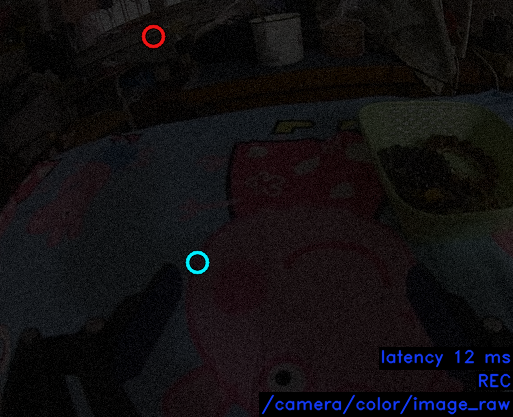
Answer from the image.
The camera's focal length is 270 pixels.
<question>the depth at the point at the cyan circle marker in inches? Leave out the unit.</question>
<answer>9</answer>
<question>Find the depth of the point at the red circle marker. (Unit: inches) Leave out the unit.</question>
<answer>61</answer>
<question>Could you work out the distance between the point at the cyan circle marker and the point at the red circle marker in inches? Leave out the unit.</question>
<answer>76</answer>
